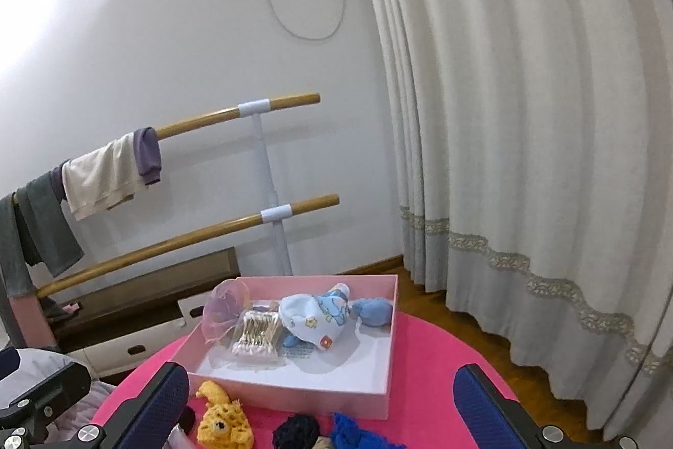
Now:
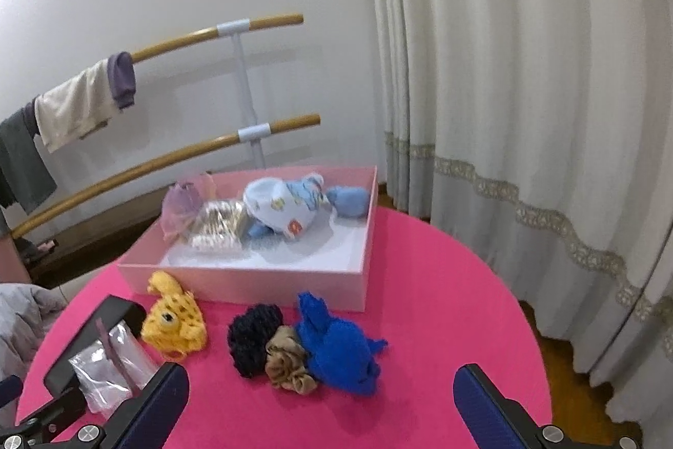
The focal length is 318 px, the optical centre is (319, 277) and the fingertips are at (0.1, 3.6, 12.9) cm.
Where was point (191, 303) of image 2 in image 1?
[239, 411]
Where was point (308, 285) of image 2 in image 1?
[341, 401]
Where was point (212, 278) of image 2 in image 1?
[255, 390]
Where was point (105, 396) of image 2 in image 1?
out of view
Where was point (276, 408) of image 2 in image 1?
out of view
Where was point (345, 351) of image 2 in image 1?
out of view
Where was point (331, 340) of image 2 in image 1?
out of view
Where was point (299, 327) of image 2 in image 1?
[335, 439]
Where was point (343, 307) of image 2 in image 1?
[370, 417]
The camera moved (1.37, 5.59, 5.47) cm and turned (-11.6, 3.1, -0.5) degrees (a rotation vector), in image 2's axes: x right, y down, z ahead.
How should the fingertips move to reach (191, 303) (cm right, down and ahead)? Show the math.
Match in image 1: (239, 411)
Lens distortion: too large to triangulate
Depth ≈ 28.5 cm
Right of the camera ≈ -12.2 cm
Down from the camera ≈ 2.5 cm
Offset = (right, down, depth) - fingertips = (-12.2, 2.5, 28.5) - (0.1, 3.6, 12.9) = (-12.3, -1.1, 15.6) cm
Would closing now pinch that exact spot? no
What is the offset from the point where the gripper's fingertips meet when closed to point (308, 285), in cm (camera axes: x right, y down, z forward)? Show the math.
Match in image 1: (341, 401)
Lens distortion: too large to triangulate
Depth ≈ 27.2 cm
Right of the camera = (x - centre x) · depth / focal length = (308 - 319) · 27.2 / 318 = -0.9 cm
Down from the camera = (y - centre y) · depth / focal length = (285 - 277) · 27.2 / 318 = 0.7 cm
Offset = (right, down, depth) - fingertips = (-0.9, 0.7, 27.2) - (0.1, 3.6, 12.9) = (-1.0, -2.9, 14.3) cm
Would closing now pinch that exact spot? no
